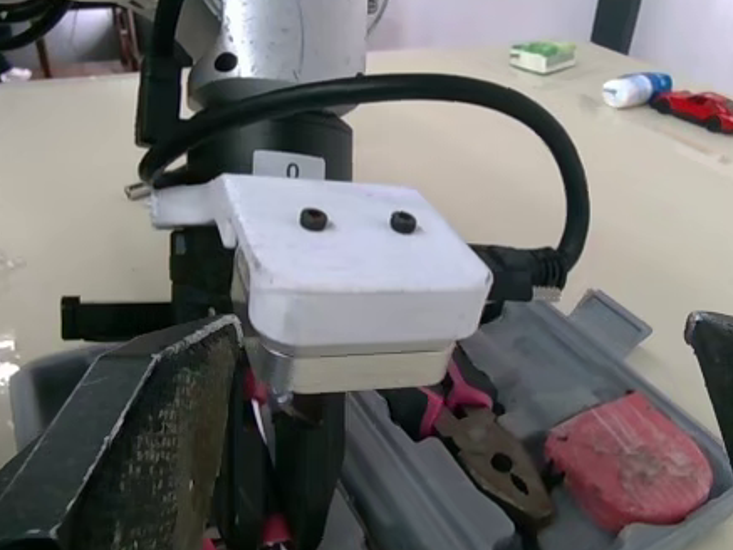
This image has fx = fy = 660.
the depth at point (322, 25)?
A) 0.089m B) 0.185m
B
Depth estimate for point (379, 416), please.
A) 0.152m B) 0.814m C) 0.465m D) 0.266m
D
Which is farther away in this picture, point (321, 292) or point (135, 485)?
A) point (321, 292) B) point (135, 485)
A
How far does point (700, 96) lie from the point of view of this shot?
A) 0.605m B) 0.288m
A
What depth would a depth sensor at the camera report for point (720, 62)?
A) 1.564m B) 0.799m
B
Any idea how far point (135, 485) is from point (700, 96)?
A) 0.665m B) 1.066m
A
